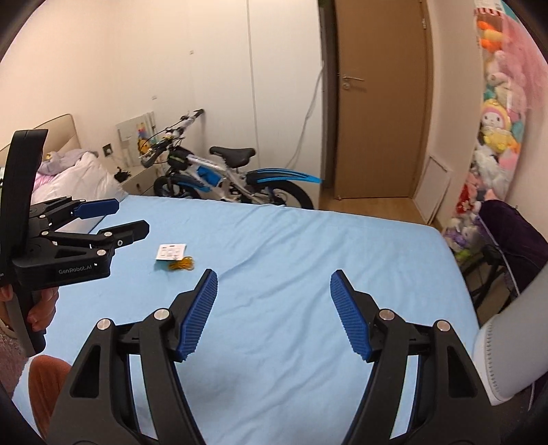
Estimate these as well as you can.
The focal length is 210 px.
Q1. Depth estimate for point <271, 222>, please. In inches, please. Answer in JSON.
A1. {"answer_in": 25.9}

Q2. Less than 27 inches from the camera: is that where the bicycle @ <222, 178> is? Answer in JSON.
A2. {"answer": false}

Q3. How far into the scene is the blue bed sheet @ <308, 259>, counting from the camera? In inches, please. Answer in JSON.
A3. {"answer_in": 20.5}

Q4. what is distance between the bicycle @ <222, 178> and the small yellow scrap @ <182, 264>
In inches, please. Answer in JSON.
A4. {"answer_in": 29.4}

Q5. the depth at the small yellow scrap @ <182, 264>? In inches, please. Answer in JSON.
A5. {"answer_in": 20.1}

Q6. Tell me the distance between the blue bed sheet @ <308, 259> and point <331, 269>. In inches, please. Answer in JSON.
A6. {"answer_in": 2.6}

